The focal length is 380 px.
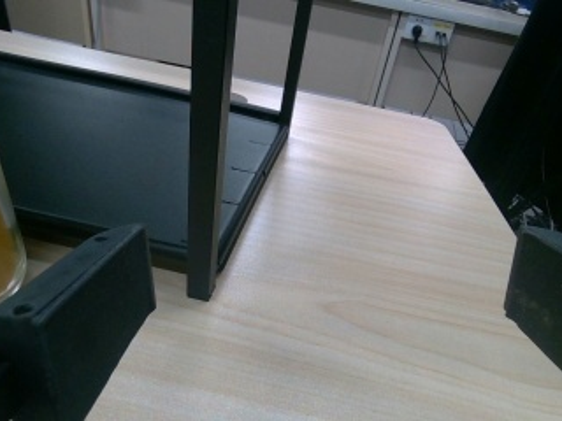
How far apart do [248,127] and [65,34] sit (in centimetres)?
84.9

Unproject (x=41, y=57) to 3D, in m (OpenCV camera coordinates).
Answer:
(-0.207, -0.133, 0.336)

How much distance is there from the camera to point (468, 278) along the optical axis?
0.559ft

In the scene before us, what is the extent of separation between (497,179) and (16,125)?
77.7 centimetres

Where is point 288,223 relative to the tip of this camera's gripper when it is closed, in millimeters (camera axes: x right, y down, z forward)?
(-9, 0, 73)

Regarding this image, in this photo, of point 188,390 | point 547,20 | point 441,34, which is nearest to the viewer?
point 188,390

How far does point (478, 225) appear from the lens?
210mm

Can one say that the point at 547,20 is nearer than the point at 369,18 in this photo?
Yes

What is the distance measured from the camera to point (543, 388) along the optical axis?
0.126m

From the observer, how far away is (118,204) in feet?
0.502

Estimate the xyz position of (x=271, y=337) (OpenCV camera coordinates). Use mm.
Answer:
(-3, 43, 128)

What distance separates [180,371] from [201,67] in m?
0.085

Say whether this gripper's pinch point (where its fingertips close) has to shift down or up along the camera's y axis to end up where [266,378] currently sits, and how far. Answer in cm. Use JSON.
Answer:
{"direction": "down", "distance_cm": 4.4}

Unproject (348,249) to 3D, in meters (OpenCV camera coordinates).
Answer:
(0.031, 0.018, 0.174)

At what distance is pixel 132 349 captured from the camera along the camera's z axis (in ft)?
0.384

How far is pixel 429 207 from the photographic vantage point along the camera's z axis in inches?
8.63

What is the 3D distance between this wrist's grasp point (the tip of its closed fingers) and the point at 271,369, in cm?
4.6

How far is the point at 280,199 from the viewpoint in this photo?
20.2 centimetres

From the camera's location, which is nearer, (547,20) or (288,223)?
(288,223)

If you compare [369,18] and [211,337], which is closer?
[211,337]

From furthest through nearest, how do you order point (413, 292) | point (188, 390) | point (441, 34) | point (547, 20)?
point (441, 34) → point (547, 20) → point (413, 292) → point (188, 390)

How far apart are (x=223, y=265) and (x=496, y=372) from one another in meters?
0.105

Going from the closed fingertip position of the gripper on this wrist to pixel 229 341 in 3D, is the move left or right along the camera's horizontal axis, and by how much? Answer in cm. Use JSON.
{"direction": "left", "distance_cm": 3.0}

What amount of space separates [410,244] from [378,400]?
8.8 centimetres

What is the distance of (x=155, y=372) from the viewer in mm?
112

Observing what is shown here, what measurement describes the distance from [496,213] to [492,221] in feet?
0.046

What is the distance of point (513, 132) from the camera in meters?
0.710
